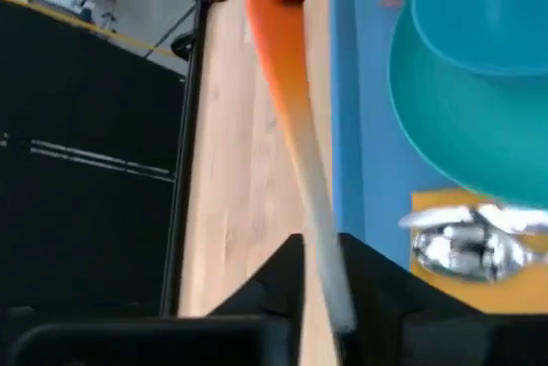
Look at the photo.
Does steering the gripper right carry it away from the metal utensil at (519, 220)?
No

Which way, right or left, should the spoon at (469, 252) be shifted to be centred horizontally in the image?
left

